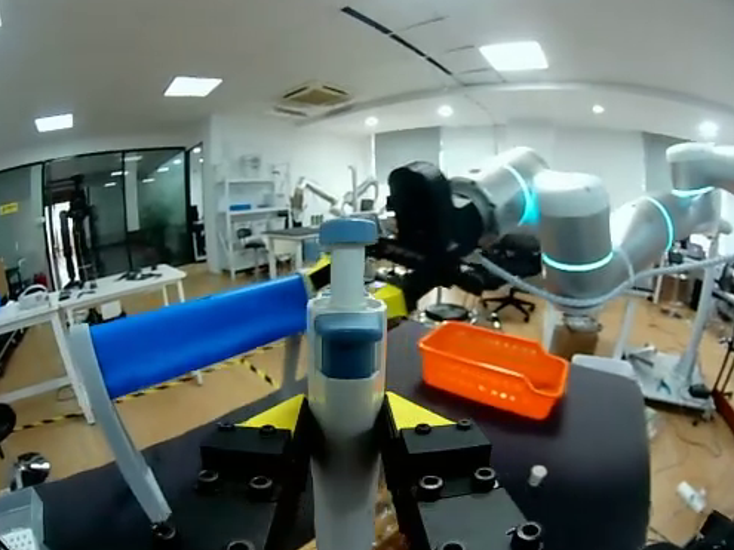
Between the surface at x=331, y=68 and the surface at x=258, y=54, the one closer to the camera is the surface at x=258, y=54.
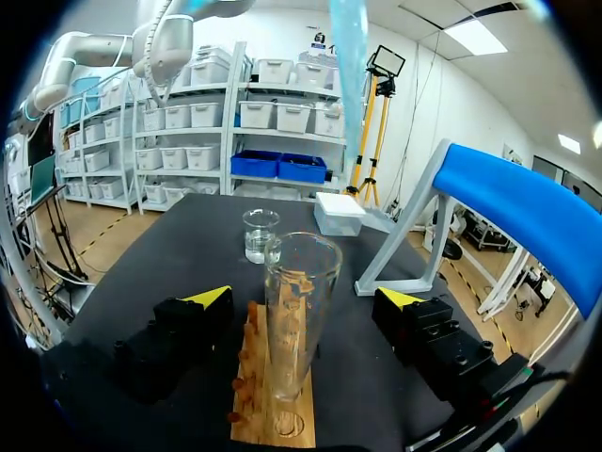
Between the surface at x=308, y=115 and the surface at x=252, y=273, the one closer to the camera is the surface at x=252, y=273.
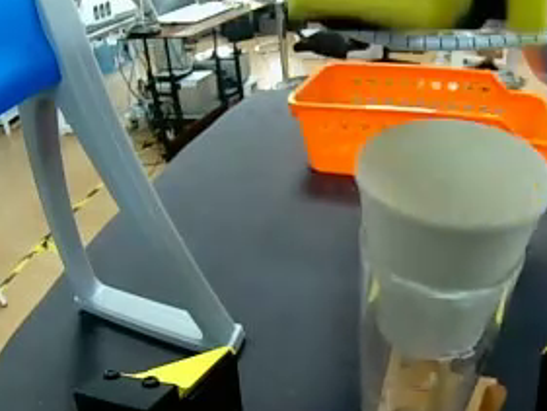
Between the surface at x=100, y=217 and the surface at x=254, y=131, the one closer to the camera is the surface at x=254, y=131.
